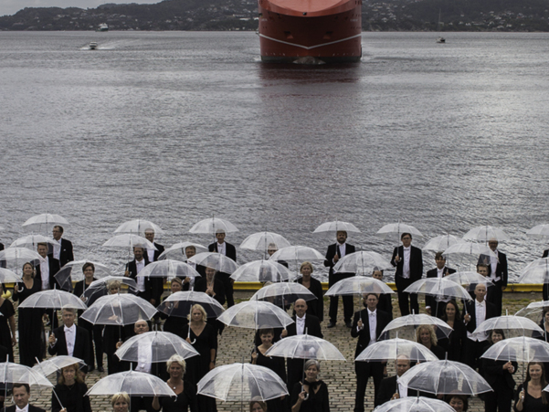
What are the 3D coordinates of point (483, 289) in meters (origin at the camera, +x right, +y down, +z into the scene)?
(2.82, 1.12, 13.51)

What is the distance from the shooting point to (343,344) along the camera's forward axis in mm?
16447

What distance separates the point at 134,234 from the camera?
688 inches

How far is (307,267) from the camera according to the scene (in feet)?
50.4

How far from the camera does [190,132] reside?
66.2m

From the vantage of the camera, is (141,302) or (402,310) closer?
(141,302)

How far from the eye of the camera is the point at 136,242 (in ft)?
54.8

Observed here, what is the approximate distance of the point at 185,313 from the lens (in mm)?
13957

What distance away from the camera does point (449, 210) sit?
40.7 metres

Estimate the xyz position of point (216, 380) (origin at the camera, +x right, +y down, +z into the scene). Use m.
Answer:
(-0.58, 1.74, 10.07)

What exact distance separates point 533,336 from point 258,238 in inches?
242

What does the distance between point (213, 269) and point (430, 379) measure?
6212 millimetres

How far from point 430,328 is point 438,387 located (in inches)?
74.3

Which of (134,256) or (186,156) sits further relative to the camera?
(186,156)

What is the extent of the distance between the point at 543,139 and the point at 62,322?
5573cm

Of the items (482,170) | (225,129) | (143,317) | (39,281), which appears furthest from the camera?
(225,129)

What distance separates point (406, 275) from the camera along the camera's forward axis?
56.6 ft

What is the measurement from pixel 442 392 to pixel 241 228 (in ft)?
88.5

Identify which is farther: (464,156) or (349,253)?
(464,156)

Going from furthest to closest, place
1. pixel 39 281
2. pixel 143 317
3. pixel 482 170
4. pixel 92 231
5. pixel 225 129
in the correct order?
pixel 225 129 → pixel 482 170 → pixel 92 231 → pixel 39 281 → pixel 143 317

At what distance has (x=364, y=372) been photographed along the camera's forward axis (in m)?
12.7

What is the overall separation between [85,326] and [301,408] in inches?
216

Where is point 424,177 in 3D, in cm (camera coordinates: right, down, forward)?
(725, -135, 4883)
